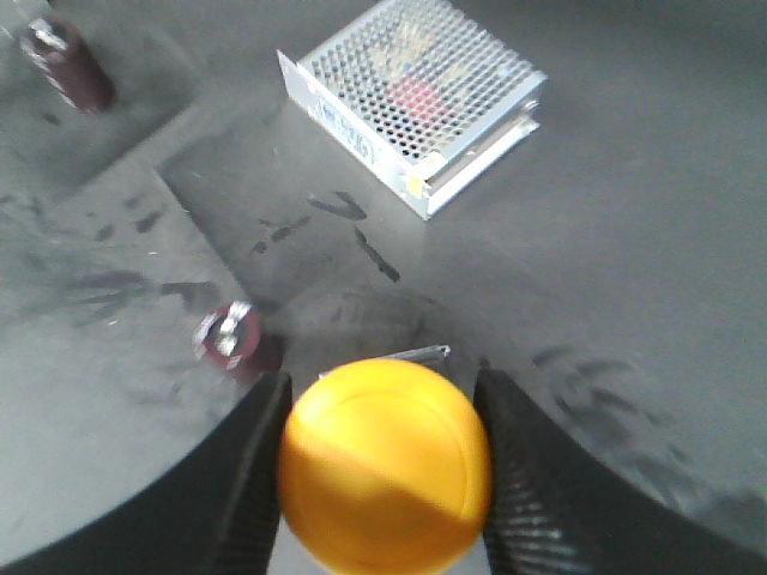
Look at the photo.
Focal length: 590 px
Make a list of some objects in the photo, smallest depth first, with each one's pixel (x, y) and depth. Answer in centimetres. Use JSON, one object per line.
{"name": "dark red cylinder", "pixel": [231, 337], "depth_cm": 27.0}
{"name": "silver metal bar", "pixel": [430, 355], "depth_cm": 31.7}
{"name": "white perforated metal box", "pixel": [420, 94], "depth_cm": 34.2}
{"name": "dark red cylinder", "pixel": [56, 47], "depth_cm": 34.3}

